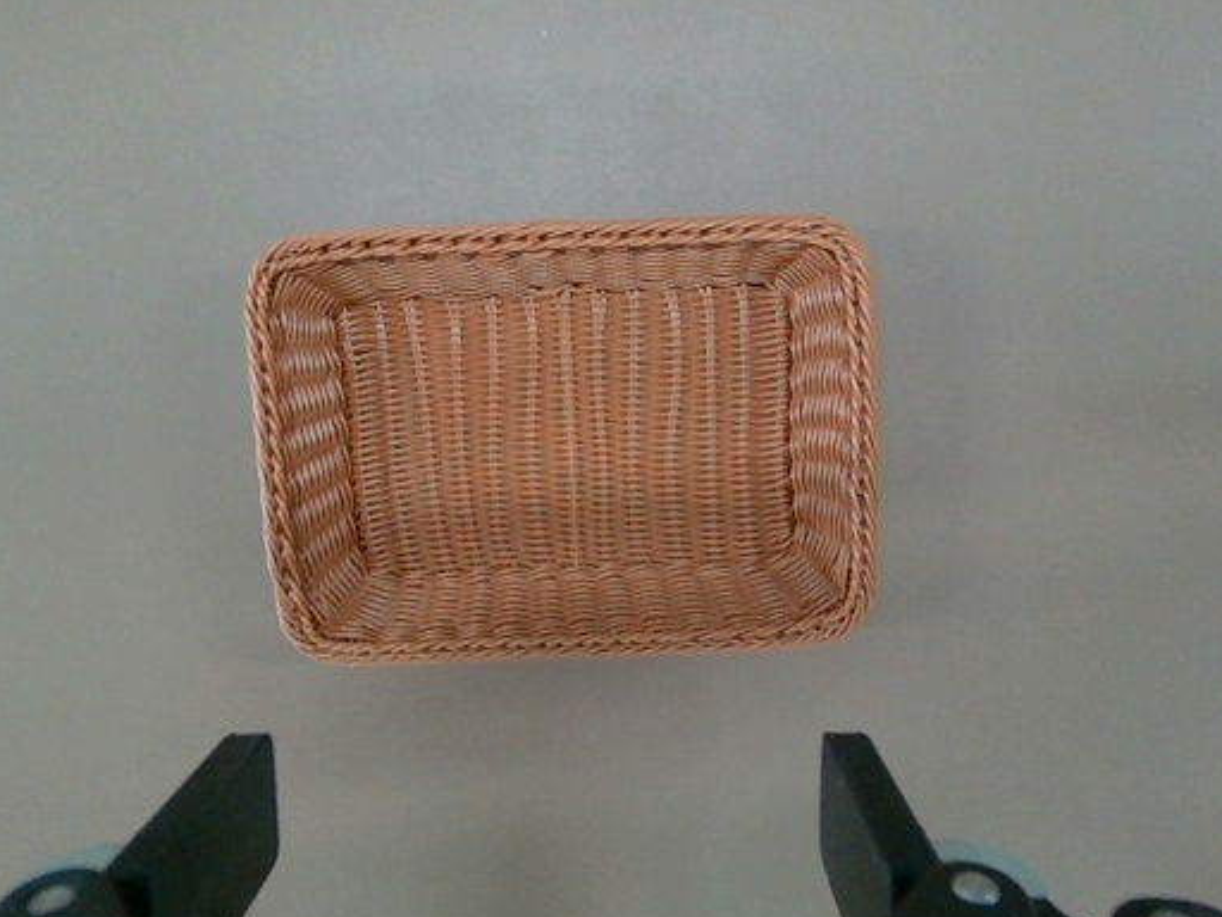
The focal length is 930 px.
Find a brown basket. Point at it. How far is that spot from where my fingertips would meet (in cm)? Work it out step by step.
Where the fingertips would meet: pixel (550, 754), depth: about 16.4 cm
Brown basket: pixel (550, 440), depth: about 57.2 cm
Forward = object depth - fingertip depth = 57.2 - 16.4 = 40.8 cm
Right of the fingertips: about -2.6 cm
Down from the fingertips: about -4.0 cm
Total distance = sqrt(forward^2 + right^2 + down^2) = sqrt(40.8^2 + (-2.6)^2 + (-4.0)^2) = 41.1 cm
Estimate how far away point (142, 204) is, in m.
0.55
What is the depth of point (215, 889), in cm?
12.8
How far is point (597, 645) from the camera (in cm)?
53.1
